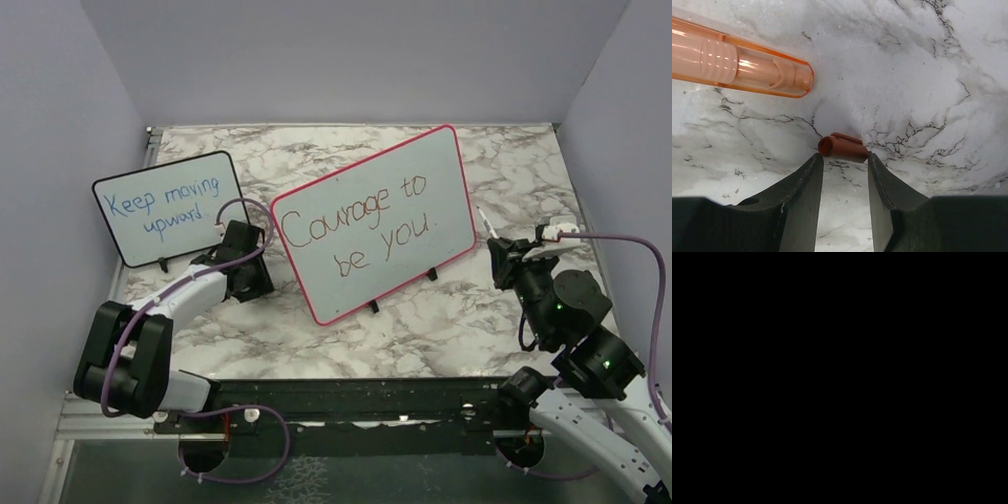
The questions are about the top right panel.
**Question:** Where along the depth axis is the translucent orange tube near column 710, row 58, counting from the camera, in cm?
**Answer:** Somewhere near 10.0 cm.

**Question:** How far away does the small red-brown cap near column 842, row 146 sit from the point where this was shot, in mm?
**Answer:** I'd estimate 139 mm.

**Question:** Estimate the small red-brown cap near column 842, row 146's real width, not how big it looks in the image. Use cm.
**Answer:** Best guess: 1.6 cm.

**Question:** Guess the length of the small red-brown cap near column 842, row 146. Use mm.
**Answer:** close to 33 mm

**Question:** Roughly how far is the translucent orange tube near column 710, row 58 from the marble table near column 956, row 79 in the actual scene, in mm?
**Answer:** 142 mm

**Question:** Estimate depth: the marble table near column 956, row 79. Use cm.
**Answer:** Approximately 15.1 cm.

